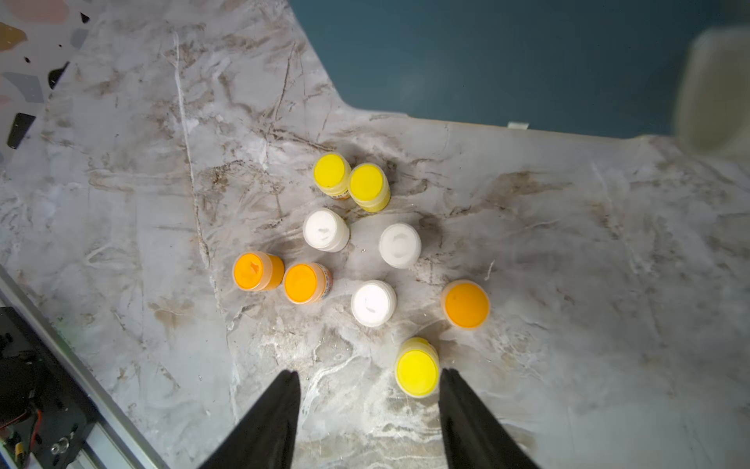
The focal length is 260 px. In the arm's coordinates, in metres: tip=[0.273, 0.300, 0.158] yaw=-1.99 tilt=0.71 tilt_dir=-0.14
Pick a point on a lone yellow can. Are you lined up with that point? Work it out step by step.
Lone yellow can: pixel (417, 368)
Where the gripper would land, going straight down: (408, 331)
Error right in the picture ≈ 0.010 m
Error up in the picture ≈ -0.020 m
Picture right, in the arm's axes = (cos(yaw), sin(yaw)) = (cos(-1.99), sin(-1.99)) = (-0.407, -0.913)
Picture up, in the arm's axes = (-sin(yaw), cos(yaw)) = (0.913, -0.407)
Move = error right · picture right + error up · picture up = 0.010 · (-0.407, -0.913) + (-0.020) · (0.913, -0.407) = (-0.022, -0.001) m
Target = tip + move = (0.273, 0.300) + (-0.022, -0.001) = (0.251, 0.299) m
Length of the move = √((-0.022)² + (-0.001)²) = 0.022 m
Lined up (within 0.02 m)? 0.022 ≥ 0.02, so no
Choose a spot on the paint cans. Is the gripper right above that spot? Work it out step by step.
Paint cans: pixel (373, 303)
Where the gripper would land, going straight down: (408, 331)
Error right in the picture ≈ -0.024 m
Error up in the picture ≈ 0.023 m
Picture right, in the arm's axes = (cos(yaw), sin(yaw)) = (cos(-1.99), sin(-1.99)) = (-0.407, -0.913)
Picture up, in the arm's axes = (-sin(yaw), cos(yaw)) = (0.913, -0.407)
Move = error right · picture right + error up · picture up = -0.024 · (-0.407, -0.913) + 0.023 · (0.913, -0.407) = (0.031, 0.013) m
Target = tip + move = (0.273, 0.300) + (0.031, 0.013) = (0.304, 0.313) m
Length of the move = √(0.031² + 0.013²) = 0.034 m
Lined up (within 0.02 m)? 0.034 ≥ 0.02, so no
